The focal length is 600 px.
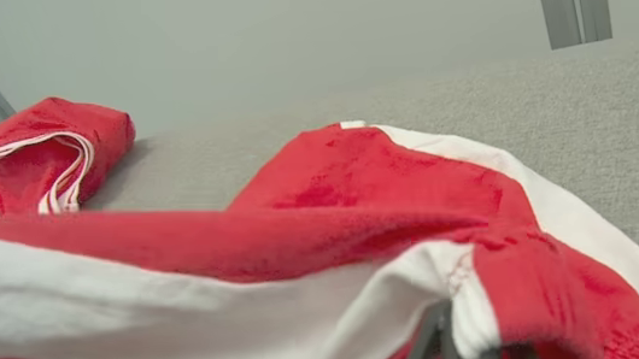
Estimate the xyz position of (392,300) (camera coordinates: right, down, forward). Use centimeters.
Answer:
(1.3, 2.2, 10.9)

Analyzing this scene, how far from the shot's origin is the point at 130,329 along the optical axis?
142 mm

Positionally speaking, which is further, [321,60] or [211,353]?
[321,60]

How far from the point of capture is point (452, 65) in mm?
784

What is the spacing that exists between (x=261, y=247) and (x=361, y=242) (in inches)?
0.85

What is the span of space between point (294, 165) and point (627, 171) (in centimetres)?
18.3

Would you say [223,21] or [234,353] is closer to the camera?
[234,353]

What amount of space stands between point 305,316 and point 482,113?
0.869 feet

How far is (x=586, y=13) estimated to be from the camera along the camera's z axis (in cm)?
67.8

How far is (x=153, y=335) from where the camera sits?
0.14 metres

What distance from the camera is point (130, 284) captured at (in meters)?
0.14

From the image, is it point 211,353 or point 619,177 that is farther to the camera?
point 619,177

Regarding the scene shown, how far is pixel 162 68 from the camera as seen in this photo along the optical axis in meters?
1.01

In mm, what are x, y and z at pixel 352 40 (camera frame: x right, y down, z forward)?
(48, -182, 832)

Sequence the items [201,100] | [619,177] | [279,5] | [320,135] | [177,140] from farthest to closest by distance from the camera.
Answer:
[201,100], [279,5], [177,140], [320,135], [619,177]

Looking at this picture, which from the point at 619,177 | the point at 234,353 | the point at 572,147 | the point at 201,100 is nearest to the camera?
the point at 234,353

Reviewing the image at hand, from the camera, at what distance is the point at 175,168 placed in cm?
50.7

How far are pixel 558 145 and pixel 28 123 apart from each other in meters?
0.43

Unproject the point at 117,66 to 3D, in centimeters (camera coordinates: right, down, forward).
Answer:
(-30.5, -16.9, 104.5)

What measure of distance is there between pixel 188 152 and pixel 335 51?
0.38 m

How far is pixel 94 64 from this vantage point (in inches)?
41.89

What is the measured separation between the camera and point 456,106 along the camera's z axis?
0.39m

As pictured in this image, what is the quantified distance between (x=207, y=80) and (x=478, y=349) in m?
0.93
